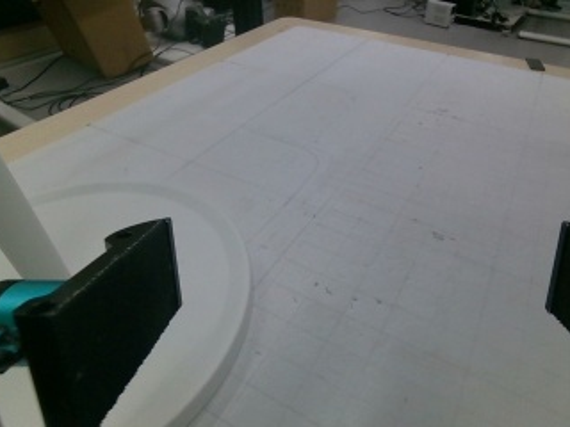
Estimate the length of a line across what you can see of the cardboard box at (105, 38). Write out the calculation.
True size ≈ 42.5 cm
Opposite edges: (56, 38), (145, 38)
Apparent size = 145 - 56 = 89 px
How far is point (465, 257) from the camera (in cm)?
26.0
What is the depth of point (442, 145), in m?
0.37
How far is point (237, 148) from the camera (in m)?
0.35
